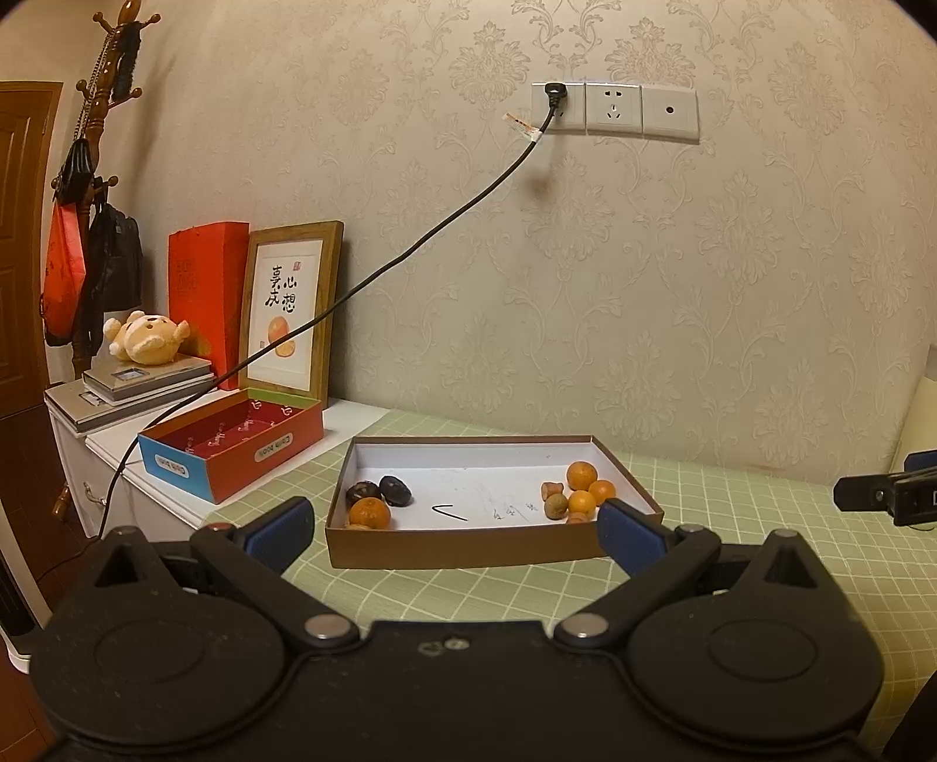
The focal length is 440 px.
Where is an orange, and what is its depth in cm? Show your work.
Pixel: (369, 512)
Edge pixels: (351, 508), (390, 517)
Span in the image = √((390 - 351)² + (517 - 508)²) = 40 px
Real span ≈ 3.9 cm
Distance = focal length · real span / span in the image = 440 · 3.9 / 40 = 42.9 cm
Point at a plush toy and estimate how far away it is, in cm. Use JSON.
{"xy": [147, 340], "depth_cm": 73.4}
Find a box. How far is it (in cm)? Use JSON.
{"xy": [486, 482], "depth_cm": 53.0}
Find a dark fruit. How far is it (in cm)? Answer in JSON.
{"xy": [398, 496], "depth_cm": 46.5}
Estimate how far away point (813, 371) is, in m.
0.490
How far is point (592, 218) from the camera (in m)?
0.576
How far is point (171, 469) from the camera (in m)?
0.453
